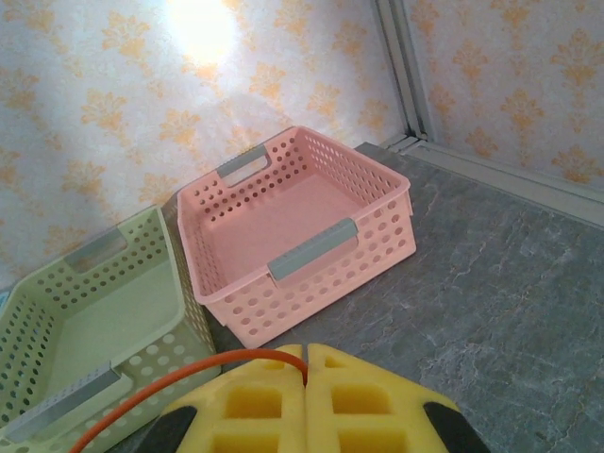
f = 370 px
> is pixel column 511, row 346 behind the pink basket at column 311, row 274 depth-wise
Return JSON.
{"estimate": false}
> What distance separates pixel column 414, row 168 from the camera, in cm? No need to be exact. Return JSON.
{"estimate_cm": 50}
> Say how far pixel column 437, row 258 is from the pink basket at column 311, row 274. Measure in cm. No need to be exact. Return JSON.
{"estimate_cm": 12}
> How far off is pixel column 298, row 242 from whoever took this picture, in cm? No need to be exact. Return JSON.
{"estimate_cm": 46}
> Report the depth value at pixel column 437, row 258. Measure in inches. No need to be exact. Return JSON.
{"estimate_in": 14}
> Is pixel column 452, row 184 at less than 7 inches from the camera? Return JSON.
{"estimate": false}
